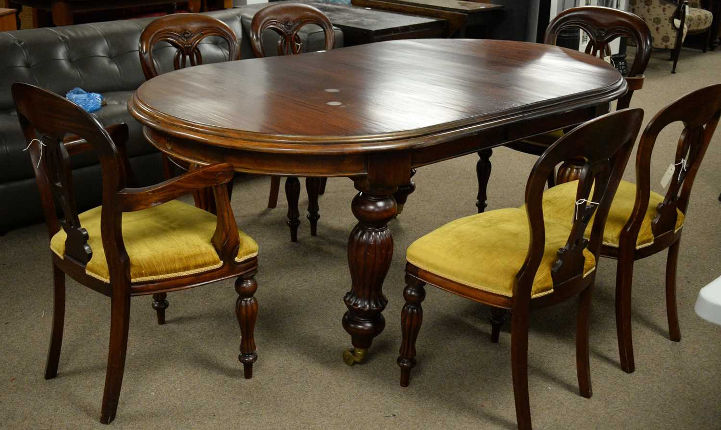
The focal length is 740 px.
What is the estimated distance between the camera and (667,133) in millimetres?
4520

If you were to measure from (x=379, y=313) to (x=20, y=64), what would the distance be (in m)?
2.22

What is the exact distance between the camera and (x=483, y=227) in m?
2.04

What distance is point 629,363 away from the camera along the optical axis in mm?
2186

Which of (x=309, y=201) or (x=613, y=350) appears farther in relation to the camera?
(x=309, y=201)

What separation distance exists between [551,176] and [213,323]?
61.5 inches

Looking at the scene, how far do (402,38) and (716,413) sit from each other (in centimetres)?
308

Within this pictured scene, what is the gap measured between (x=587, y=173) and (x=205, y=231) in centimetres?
99

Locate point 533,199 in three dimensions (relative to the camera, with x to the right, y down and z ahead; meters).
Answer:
(0.38, -0.03, 1.64)

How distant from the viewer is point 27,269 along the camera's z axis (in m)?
2.78

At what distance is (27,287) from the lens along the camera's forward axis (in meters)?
2.64

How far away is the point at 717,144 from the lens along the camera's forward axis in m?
4.37

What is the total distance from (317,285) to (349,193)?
925 mm

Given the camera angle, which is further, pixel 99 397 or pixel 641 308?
pixel 641 308

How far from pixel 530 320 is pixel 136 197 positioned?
1.37 m

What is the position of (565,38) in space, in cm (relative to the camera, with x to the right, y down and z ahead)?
(148, -127, 536)

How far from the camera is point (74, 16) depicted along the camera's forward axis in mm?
5535

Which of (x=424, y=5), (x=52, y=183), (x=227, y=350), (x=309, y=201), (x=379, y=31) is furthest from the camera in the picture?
(x=424, y=5)

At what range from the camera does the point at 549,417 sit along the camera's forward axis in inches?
78.0

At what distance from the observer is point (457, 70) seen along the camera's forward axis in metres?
2.57

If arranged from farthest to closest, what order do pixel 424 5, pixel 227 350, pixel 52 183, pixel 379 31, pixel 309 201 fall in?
pixel 424 5 > pixel 379 31 > pixel 309 201 > pixel 227 350 > pixel 52 183

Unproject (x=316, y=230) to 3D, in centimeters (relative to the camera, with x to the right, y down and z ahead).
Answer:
(-18, 7, 312)

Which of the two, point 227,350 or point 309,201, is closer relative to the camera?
point 227,350
